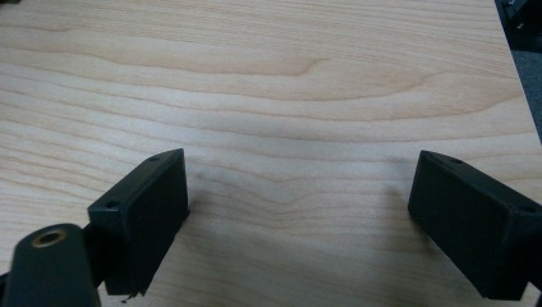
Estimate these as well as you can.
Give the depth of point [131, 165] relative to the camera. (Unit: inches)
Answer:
4.3 inches
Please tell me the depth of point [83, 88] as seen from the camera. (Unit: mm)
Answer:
128 millimetres
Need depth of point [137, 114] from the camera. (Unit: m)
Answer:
0.121 metres
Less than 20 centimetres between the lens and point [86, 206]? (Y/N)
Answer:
Y
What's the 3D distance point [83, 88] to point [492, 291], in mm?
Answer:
163 millimetres
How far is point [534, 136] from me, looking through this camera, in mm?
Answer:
114 millimetres
